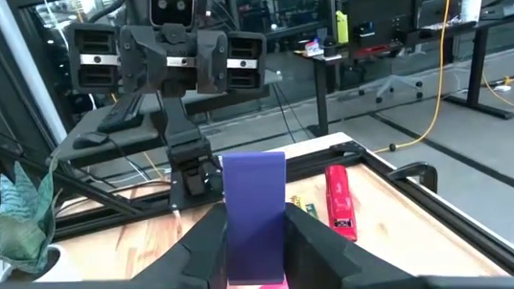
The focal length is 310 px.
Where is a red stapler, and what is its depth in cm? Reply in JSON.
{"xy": [341, 216], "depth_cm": 50.1}
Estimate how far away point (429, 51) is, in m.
3.553
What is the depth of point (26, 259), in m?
0.436
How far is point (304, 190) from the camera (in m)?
0.633
